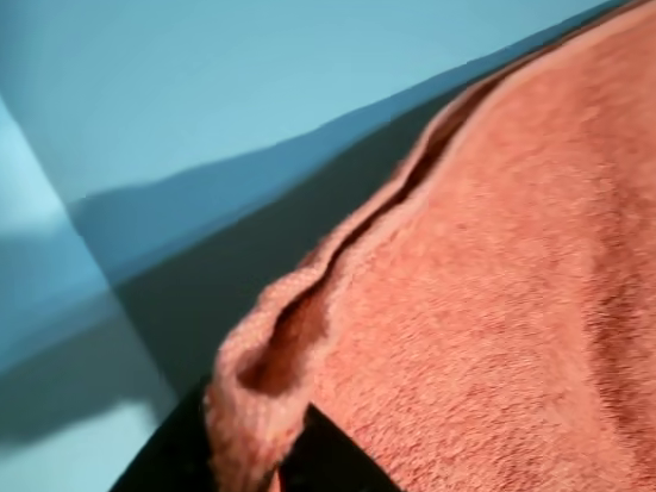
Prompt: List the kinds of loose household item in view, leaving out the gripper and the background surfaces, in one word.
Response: Cloth

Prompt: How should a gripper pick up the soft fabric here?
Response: Pinch a folded edge gently.

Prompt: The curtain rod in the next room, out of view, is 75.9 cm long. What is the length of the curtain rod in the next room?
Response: 75.9 cm

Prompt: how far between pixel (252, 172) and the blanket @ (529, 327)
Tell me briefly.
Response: I get 4.5 inches.

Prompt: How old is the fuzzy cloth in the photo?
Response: The photo doesn't show how old the cloth is, so I can't tell.

